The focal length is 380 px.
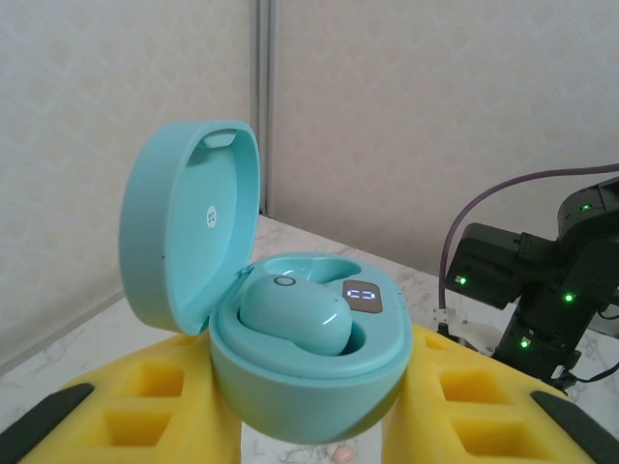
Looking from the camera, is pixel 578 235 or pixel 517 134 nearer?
pixel 578 235

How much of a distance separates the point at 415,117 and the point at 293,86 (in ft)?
0.794

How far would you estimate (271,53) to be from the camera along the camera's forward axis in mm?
709

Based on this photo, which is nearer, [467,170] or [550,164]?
[550,164]

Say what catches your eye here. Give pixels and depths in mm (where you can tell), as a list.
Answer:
- open charging case (309,387): 56 mm
- seated earbud (295,319)

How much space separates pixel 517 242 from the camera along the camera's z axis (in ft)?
1.150

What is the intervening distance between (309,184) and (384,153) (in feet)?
0.590

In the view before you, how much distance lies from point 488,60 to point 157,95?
19.43 inches

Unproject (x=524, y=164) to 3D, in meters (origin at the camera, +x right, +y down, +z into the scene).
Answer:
(0.347, -0.107, 0.600)

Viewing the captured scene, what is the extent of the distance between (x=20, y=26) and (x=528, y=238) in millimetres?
535

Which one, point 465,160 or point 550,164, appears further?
point 465,160

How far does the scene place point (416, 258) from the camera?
76.4 cm

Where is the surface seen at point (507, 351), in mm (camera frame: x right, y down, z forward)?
(193, 115, 362)

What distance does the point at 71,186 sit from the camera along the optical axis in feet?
1.564

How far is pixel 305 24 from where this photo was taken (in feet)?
2.194

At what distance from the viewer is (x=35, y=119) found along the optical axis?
0.412m

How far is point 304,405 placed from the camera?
0.191 ft

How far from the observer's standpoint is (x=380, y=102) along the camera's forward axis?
667 mm
